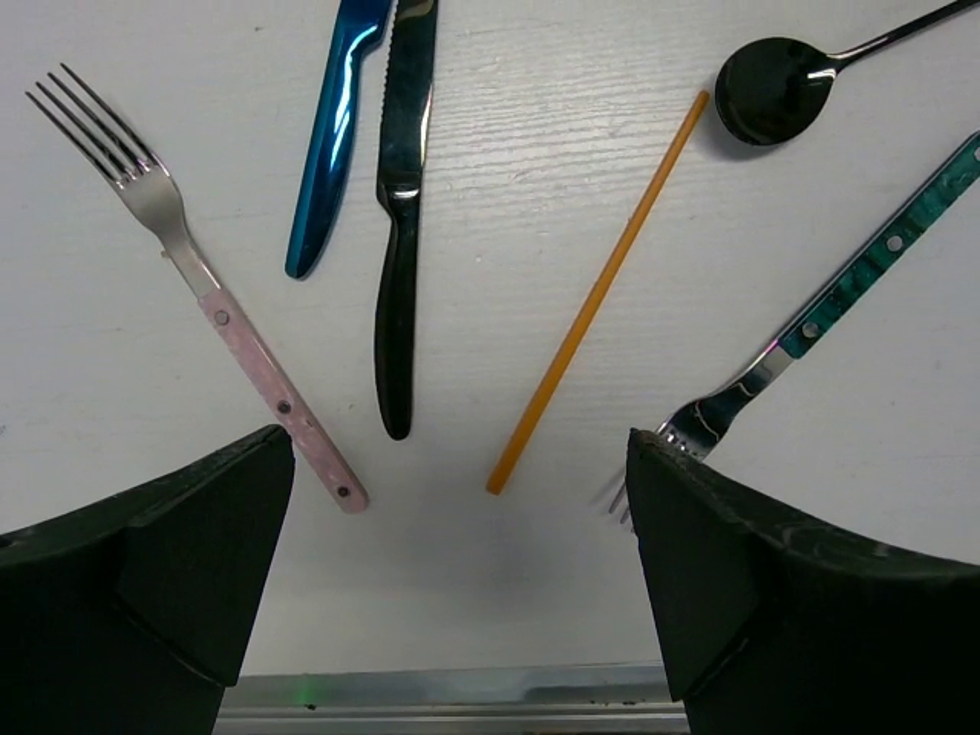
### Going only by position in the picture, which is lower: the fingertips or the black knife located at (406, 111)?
the fingertips

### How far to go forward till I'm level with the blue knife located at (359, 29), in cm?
about 17.6 centimeters

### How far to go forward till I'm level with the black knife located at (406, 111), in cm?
about 15.6 centimeters

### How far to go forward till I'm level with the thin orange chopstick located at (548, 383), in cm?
about 8.2 centimeters

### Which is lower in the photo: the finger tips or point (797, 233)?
the finger tips

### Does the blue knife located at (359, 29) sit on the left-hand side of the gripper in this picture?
yes

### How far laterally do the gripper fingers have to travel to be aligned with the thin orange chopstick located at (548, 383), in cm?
right by 3.5 centimeters

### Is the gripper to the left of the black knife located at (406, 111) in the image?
no

